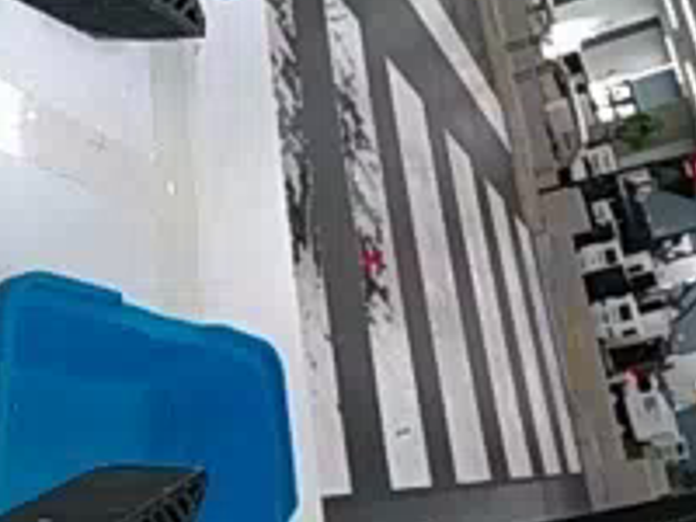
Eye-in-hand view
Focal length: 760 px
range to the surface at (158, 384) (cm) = 55.0
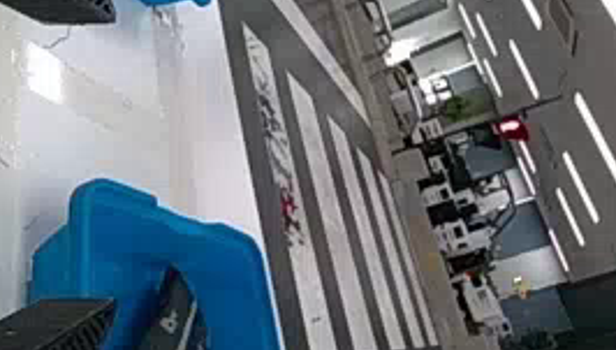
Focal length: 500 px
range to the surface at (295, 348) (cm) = 248.2
